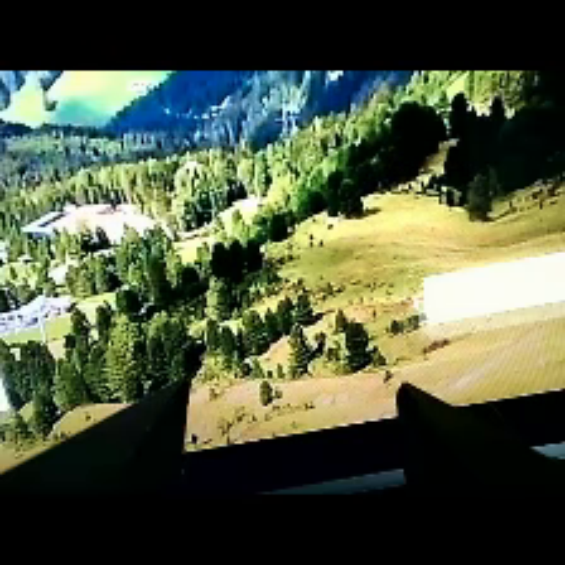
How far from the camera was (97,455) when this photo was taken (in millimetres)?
116

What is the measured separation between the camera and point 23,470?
3.91 inches

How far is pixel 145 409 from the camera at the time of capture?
0.139m
